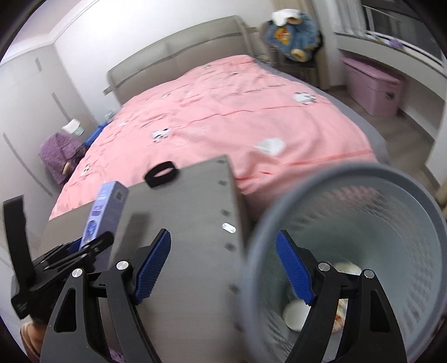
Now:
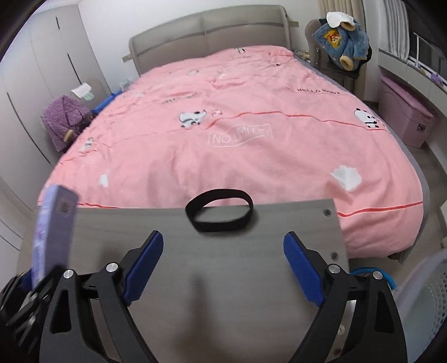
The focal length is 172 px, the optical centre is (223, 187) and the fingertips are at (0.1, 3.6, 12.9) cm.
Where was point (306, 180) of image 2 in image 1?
[233, 154]
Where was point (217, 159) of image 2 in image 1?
[175, 156]
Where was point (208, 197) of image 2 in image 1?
[155, 170]
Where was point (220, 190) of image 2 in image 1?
[160, 164]
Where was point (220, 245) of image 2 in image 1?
[160, 191]
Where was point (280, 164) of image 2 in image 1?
[215, 149]
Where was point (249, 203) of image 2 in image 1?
[174, 166]
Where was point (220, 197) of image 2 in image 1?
[162, 169]
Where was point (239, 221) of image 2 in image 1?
[168, 175]
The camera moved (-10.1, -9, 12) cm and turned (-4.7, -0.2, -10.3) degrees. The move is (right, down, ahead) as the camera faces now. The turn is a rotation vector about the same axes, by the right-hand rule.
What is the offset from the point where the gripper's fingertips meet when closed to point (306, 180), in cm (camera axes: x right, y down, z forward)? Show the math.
Same point in image 1: (233, 154)
Lens distortion: too large to triangulate
Estimated depth ≈ 26.6 cm
Right of the camera ≈ 14.0 cm
Down from the camera ≈ -1.1 cm
Offset = (right, down, depth) - fingertips = (14.0, -1.1, 26.6) - (0.1, 3.6, 12.9) = (13.9, -4.7, 13.7) cm
Would closing now pinch that exact spot? no
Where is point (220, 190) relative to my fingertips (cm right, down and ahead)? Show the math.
Same point in image 1: (160, 164)
Lens distortion: too large to triangulate
Estimated depth ≈ 17.5 cm
Right of the camera = (x - centre x) · depth / focal length = (220 - 223) · 17.5 / 172 = -0.3 cm
Down from the camera = (y - centre y) · depth / focal length = (190 - 187) · 17.5 / 172 = 0.3 cm
Offset = (right, down, depth) - fingertips = (-0.3, 0.3, 17.5) - (0.1, 3.6, 12.9) = (-0.4, -3.3, 4.6) cm
Would closing now pinch that exact spot? no
